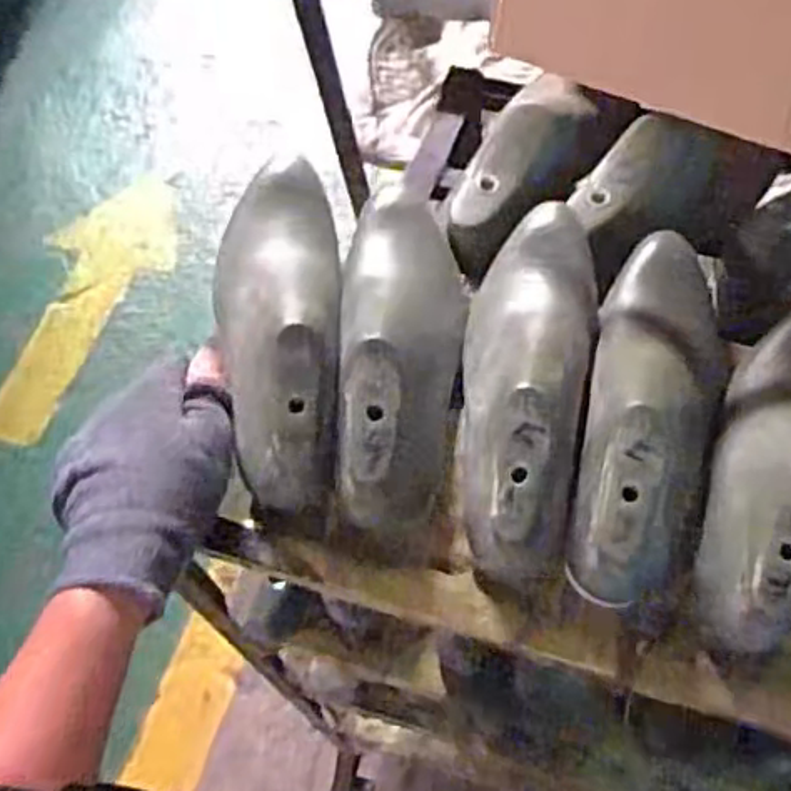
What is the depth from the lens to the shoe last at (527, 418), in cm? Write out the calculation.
Edges: (550, 201), (492, 580)
True size across the view ≈ 22.4 cm
Size in pixels = √((550 - 492)² + (580 - 201)²) = 383 px
Focal length ≈ 940 px
Distance from the camera = focal length × true size / size in pixels = 940 × 22.4 / 383 = 55.0 cm
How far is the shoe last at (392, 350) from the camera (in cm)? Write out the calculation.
Edges: (410, 200), (388, 546)
True size across the view ≈ 21.5 cm
Size in pixels = √((410 - 388)² + (546 - 200)²) = 347 px
Distance from the camera = focal length × true size / size in pixels = 940 × 21.5 / 347 = 58.2 cm
